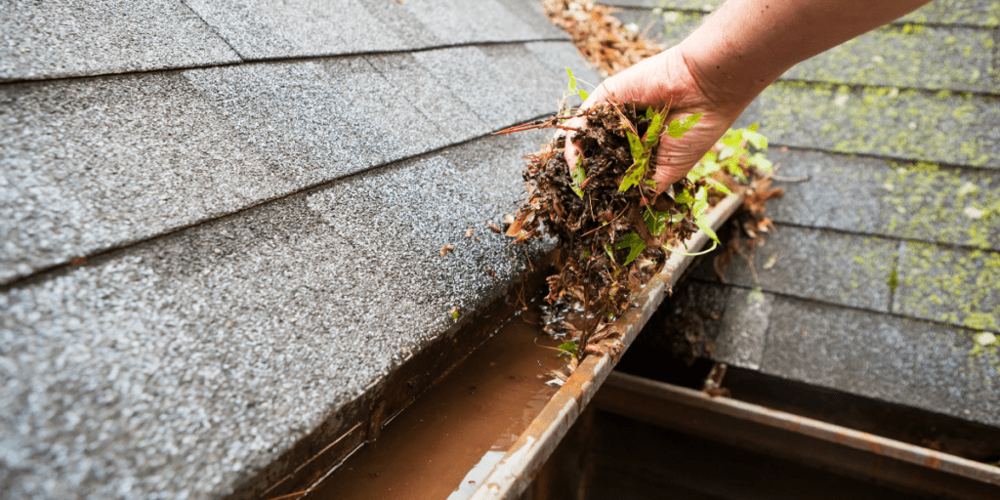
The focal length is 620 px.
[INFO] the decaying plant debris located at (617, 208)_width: 14.6 centimetres
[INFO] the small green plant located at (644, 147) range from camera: 42.4 centimetres
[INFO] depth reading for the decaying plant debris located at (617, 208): 43.7 centimetres
